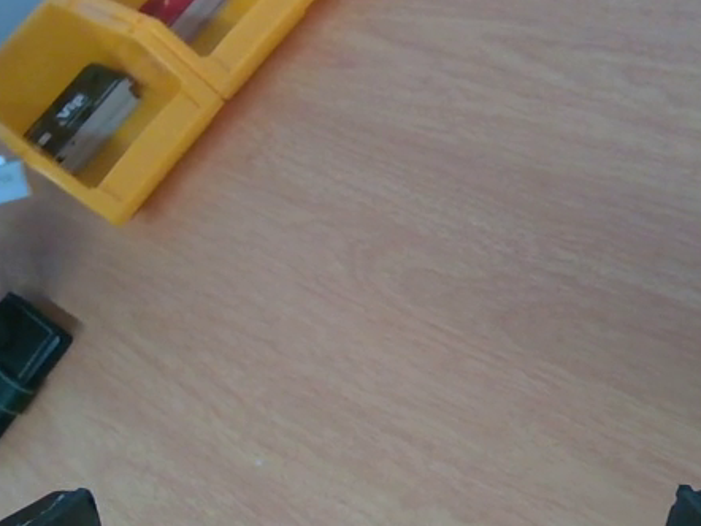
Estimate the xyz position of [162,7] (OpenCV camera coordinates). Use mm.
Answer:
(-162, -221, 558)

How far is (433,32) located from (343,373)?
263 mm

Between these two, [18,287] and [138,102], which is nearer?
[18,287]

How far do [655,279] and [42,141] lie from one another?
0.468 meters

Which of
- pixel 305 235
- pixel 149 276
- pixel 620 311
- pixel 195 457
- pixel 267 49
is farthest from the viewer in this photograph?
pixel 267 49

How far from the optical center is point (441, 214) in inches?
15.18

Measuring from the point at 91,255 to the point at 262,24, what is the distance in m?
0.214

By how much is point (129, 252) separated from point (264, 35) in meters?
0.188

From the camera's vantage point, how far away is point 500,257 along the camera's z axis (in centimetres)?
35.8

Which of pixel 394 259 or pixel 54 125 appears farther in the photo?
pixel 54 125

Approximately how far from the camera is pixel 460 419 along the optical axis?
0.321m

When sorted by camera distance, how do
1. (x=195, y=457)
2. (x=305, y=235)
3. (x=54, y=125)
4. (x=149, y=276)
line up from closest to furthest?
1. (x=195, y=457)
2. (x=305, y=235)
3. (x=149, y=276)
4. (x=54, y=125)

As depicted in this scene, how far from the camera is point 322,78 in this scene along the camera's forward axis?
47.9cm

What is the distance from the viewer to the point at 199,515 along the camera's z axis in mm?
347

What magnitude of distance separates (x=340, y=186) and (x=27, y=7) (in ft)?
1.534

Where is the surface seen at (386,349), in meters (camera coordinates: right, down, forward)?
(0.021, 0.050, 0.355)

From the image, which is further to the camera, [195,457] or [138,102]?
[138,102]

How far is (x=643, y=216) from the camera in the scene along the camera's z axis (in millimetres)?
339

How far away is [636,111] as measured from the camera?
14.66 inches

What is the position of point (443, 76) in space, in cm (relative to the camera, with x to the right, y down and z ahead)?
(6.5, -12.9, 43.9)

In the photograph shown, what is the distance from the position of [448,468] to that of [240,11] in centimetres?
42.5

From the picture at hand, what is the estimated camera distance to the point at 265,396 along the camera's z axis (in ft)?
1.207

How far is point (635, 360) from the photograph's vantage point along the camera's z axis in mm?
304
